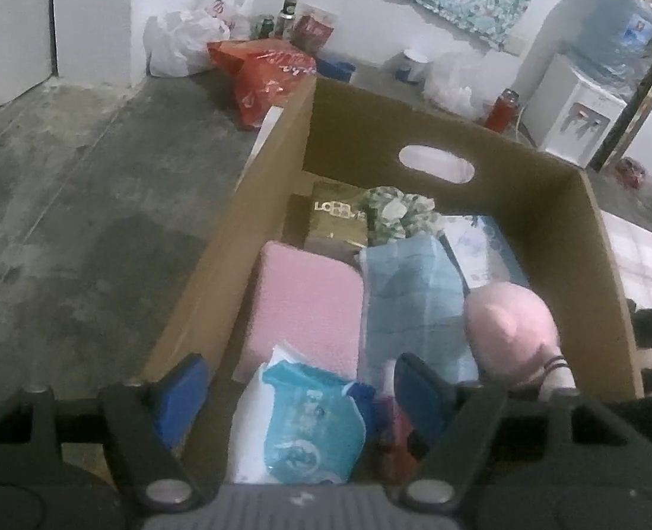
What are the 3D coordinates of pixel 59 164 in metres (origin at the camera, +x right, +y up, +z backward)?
(-0.641, 0.244, -0.925)

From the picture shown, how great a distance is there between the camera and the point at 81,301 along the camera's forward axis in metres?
0.736

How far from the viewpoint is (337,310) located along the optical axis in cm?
34.5

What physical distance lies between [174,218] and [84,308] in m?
0.286

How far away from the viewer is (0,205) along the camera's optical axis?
805mm

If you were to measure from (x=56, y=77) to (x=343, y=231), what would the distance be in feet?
4.127

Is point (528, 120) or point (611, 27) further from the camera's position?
point (528, 120)

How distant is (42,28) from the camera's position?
971 millimetres

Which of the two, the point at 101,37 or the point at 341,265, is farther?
the point at 101,37

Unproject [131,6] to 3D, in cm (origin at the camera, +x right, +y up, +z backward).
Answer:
(-52.5, 71.2, -99.6)

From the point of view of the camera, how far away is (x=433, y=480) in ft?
0.219

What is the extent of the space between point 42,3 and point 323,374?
130.1cm

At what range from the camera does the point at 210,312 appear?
0.253 metres

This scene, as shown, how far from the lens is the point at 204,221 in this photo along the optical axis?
0.938 m

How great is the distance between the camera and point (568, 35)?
4.627 ft

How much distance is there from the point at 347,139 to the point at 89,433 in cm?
40.6

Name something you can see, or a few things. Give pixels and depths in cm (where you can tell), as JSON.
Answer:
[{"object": "open cardboard box", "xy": [272, 187]}, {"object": "folded pink towel", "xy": [308, 311], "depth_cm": 33.7}, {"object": "light blue cloth", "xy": [409, 292], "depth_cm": 33.9}, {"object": "water dispenser", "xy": [587, 92]}, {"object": "teal wipes pack", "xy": [308, 424], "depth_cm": 25.4}]

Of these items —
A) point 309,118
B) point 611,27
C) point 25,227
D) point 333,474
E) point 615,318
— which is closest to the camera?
point 333,474
